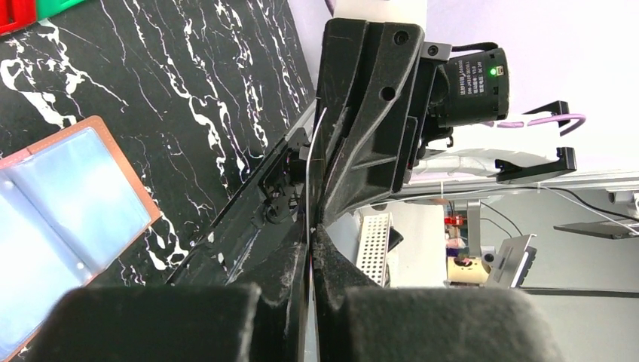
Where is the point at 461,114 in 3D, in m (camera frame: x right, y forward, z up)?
(0.119, 0.260, 0.056)

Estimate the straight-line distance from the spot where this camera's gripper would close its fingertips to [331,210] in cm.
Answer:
1.3

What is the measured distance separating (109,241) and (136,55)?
17.6 centimetres

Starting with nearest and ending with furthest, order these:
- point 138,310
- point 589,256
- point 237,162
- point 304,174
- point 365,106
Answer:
point 138,310
point 365,106
point 237,162
point 304,174
point 589,256

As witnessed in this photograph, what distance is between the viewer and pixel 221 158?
1.359 feet

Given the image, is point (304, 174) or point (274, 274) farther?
point (304, 174)

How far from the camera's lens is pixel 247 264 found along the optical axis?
44.2 cm

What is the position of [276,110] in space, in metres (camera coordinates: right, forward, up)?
(-0.063, 0.559, 0.126)

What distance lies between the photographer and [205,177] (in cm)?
38.1

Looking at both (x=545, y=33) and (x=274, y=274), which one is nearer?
(x=274, y=274)

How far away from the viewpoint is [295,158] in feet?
1.814

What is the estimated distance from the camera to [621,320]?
235.0cm

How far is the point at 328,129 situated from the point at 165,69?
0.832 ft

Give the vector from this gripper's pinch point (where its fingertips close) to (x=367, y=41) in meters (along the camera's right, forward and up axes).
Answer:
(0.033, 0.034, 0.099)

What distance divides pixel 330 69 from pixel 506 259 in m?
0.842

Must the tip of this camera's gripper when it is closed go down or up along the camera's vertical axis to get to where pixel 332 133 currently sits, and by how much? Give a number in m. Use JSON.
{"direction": "up", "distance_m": 0.043}

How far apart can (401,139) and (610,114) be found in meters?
0.666

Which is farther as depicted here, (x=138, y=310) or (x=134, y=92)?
(x=134, y=92)

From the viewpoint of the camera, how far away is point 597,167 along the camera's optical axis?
0.671 meters

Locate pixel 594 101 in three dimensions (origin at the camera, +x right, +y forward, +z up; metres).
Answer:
(0.531, 0.608, 0.156)

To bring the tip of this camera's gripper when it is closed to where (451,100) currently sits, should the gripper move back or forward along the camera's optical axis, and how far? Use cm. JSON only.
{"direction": "forward", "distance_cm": 10.7}

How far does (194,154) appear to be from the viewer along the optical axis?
0.368 m

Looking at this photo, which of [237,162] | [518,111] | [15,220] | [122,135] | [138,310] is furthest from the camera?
[518,111]

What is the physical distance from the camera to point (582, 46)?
0.567 m

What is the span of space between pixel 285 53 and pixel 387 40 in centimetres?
46.9

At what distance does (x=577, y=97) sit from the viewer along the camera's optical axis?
0.614m

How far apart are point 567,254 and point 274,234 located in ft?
10.288
